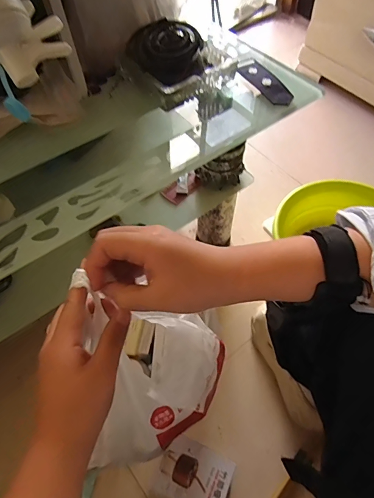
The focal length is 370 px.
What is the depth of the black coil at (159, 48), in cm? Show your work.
Edges: (124, 51), (201, 50)
Physical span ≈ 12.0 cm
Span in pixels = √((201 − 124)² + (51 − 50)²) = 77 px
Distance = focal length × physical span ÷ span in pixels = 370 × 12.0 ÷ 77 = 57.7 cm
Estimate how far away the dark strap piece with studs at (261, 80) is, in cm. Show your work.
Edges: (241, 63), (288, 106)
Physical span ≈ 10.7 cm
Span in pixels = √((288 − 241)² + (106 − 63)²) = 64 px
Distance = focal length × physical span ÷ span in pixels = 370 × 10.7 ÷ 64 = 61.9 cm
